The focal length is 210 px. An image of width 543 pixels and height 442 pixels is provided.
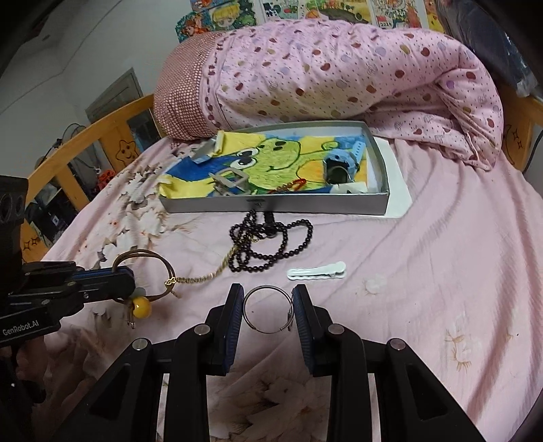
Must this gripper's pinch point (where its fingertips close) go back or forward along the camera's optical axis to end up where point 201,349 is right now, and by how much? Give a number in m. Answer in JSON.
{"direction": "back", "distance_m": 0.062}

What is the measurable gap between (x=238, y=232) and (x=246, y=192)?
0.250 feet

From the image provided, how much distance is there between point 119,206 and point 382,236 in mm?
517

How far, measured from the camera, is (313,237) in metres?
0.227

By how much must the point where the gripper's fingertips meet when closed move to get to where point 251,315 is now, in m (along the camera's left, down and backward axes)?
(0.016, 0.034, -0.052)

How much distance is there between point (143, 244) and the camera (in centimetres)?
28.1

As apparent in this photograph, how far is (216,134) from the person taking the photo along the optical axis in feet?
1.638

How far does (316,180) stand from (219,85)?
0.335 metres

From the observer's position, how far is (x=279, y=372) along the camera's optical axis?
13.8 centimetres

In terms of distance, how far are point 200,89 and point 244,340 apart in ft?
1.781

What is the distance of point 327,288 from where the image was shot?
182 mm

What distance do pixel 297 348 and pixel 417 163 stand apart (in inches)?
13.41

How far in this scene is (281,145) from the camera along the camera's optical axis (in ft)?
1.325

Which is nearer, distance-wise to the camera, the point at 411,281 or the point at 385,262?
the point at 411,281

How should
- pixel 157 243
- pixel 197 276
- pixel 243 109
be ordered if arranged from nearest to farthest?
1. pixel 197 276
2. pixel 157 243
3. pixel 243 109

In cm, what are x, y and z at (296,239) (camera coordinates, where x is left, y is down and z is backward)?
(-3.2, 0.3, -23.1)

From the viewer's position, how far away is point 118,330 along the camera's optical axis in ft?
0.604

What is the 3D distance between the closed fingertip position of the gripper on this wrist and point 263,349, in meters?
0.062

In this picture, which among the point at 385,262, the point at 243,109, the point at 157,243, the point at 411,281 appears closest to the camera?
the point at 411,281

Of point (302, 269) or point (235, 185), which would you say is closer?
point (302, 269)

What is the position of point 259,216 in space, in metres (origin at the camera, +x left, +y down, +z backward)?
(0.011, -0.027, -0.276)

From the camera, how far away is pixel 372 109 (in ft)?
1.149

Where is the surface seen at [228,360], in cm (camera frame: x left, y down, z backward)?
(1.5, 4.8, -7.0)

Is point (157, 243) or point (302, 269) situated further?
point (157, 243)

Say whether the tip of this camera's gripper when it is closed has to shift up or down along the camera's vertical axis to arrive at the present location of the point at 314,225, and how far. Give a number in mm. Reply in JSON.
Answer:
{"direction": "up", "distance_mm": 49}

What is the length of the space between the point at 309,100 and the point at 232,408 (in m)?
0.469

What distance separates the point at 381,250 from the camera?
191 millimetres
